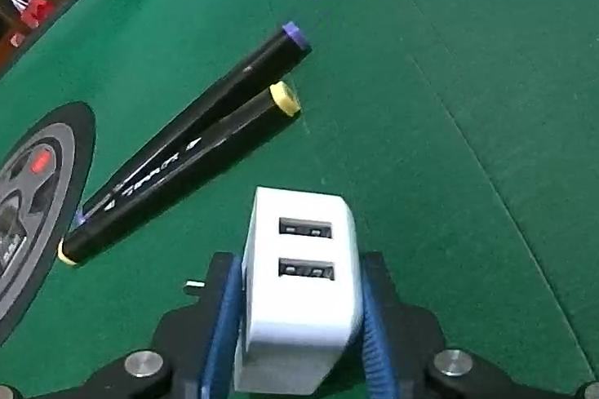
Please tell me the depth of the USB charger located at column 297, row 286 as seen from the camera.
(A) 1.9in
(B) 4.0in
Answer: (B)
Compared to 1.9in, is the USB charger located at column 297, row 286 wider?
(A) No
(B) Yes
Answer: (A)
